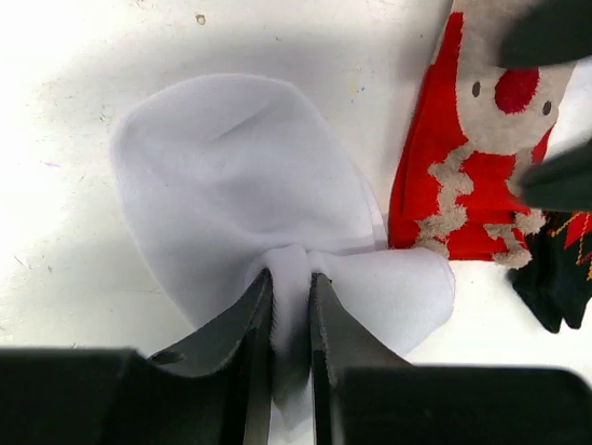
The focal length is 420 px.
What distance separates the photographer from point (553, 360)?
27.5 cm

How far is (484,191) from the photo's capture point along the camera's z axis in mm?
180

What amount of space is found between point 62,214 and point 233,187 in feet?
0.168

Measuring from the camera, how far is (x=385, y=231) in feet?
0.585

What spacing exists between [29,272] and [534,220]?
20.0 cm

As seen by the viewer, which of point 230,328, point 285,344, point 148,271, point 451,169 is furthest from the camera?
point 451,169

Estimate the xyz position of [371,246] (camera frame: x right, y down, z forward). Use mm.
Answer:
(31, 10, 171)

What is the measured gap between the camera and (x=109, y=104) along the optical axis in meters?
0.124

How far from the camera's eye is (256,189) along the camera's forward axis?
14.3 centimetres

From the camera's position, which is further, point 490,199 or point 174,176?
point 490,199

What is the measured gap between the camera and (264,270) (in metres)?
0.142

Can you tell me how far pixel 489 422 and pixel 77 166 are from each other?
12.7 centimetres

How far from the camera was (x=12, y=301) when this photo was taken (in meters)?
0.128

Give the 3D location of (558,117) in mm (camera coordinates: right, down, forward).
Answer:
(132, -53, 206)

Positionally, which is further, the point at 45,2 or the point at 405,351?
the point at 405,351

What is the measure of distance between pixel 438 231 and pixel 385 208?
0.024m

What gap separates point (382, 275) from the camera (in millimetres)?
156

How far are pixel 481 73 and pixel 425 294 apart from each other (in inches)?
3.49

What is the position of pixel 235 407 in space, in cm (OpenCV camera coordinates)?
(-1.0, 3.0, 6.8)

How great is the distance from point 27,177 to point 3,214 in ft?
0.040

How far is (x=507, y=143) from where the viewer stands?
7.07 inches

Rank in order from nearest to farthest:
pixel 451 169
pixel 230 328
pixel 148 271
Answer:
1. pixel 230 328
2. pixel 148 271
3. pixel 451 169

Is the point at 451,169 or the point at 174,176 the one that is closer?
the point at 174,176
